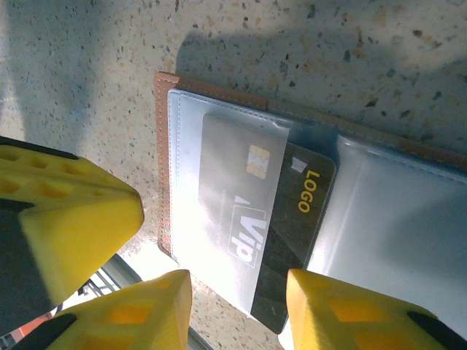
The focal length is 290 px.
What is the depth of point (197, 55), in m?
0.116
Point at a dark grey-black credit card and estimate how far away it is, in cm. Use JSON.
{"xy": [292, 241], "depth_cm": 10.2}
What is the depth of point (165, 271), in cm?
19.4
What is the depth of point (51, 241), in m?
0.083
